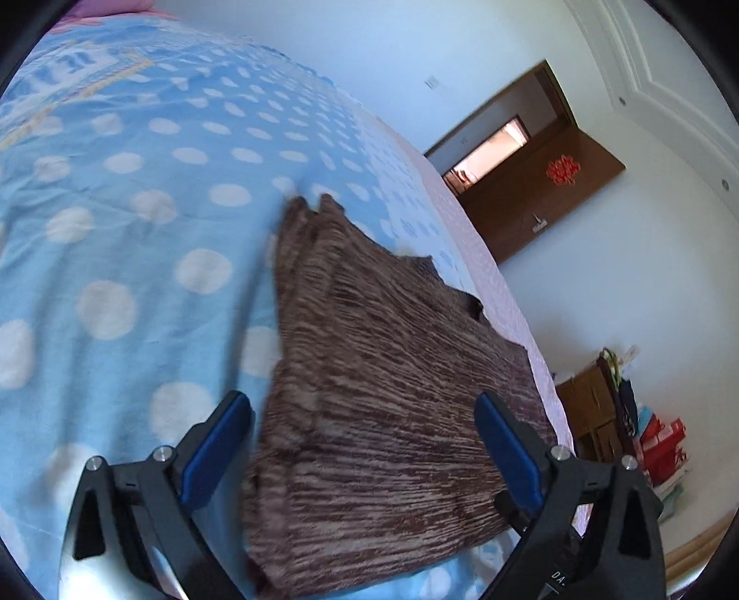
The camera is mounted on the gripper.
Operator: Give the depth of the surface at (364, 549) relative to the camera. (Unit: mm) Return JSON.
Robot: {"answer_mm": 92}
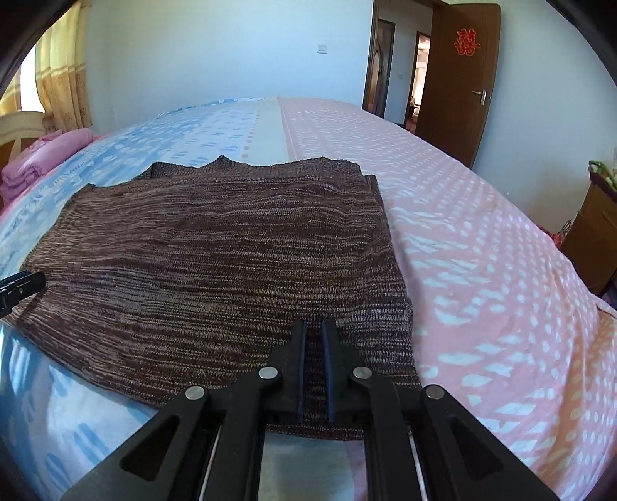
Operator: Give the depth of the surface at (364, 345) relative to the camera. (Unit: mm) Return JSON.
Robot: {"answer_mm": 104}
